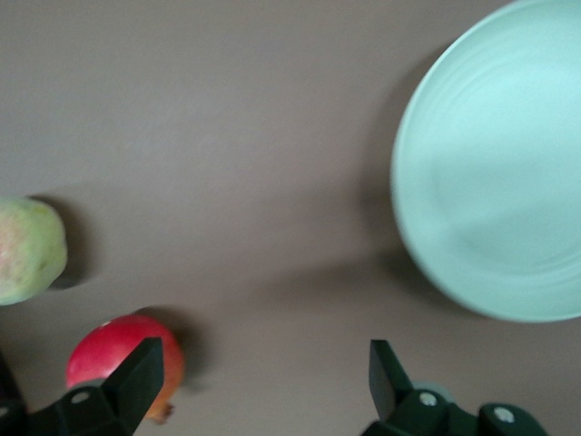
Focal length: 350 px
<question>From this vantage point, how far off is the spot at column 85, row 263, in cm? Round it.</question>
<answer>29 centimetres</answer>
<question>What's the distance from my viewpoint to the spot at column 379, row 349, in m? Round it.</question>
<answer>0.14 metres</answer>
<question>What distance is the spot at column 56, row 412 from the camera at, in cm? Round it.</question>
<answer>10 centimetres</answer>
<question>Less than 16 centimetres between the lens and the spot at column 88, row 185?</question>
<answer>no</answer>
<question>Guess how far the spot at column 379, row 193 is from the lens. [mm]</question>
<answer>275 millimetres</answer>
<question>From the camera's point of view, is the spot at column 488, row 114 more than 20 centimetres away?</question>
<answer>yes</answer>
